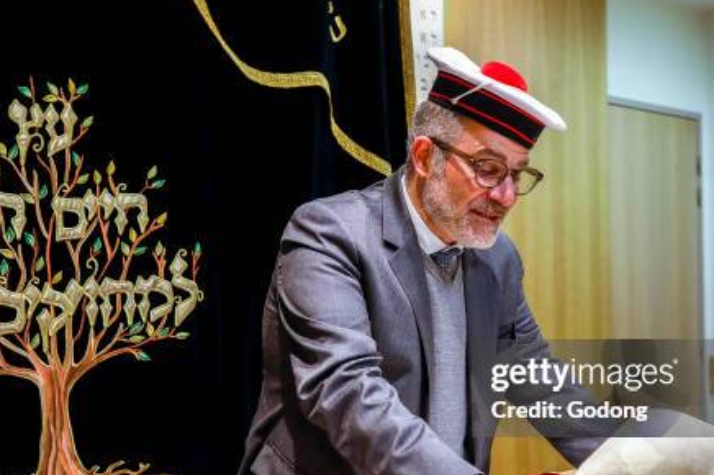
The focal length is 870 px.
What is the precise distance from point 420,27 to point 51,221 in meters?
1.67

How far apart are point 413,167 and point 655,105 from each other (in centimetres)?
370

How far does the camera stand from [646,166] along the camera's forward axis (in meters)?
5.05

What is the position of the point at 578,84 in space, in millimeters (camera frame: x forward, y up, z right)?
(4236, 741, 1075)

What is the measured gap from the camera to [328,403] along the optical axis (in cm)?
136

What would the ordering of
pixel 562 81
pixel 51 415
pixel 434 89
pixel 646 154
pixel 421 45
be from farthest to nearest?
pixel 646 154
pixel 562 81
pixel 421 45
pixel 51 415
pixel 434 89

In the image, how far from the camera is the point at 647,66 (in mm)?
5016

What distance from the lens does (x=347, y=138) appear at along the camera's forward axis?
9.83 feet

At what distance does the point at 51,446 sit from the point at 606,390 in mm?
3079

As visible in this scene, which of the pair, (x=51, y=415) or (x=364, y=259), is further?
(x=51, y=415)

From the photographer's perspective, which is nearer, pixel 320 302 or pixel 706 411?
pixel 320 302

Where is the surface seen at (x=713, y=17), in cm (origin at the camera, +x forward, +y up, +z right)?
(535, 135, 218)

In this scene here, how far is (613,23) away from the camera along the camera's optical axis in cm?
479

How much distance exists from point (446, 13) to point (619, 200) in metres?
1.86

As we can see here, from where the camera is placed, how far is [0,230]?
2.27 meters

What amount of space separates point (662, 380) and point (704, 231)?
3.17 feet

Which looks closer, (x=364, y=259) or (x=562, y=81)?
(x=364, y=259)

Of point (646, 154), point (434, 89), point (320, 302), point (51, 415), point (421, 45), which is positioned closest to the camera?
point (320, 302)

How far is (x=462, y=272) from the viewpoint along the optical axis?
1.85 meters

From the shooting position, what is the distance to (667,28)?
514cm

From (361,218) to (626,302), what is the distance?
357cm

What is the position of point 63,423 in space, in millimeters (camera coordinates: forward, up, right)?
(2343, -499, -788)

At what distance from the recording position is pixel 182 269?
2.58 meters
